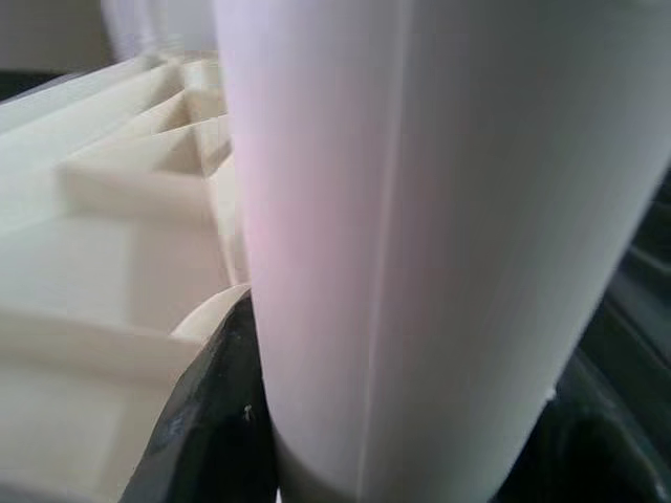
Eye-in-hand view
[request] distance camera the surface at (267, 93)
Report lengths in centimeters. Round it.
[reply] It's roughly 5cm from the lens.
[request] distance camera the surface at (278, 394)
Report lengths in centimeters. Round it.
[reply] It's roughly 6cm from the lens.
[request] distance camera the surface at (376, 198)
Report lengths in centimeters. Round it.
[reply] It's roughly 5cm from the lens.
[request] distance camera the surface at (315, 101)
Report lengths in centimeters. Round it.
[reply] It's roughly 4cm from the lens.
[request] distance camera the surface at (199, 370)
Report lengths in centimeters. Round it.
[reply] It's roughly 6cm from the lens.
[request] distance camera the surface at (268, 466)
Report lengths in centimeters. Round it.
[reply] It's roughly 6cm from the lens.
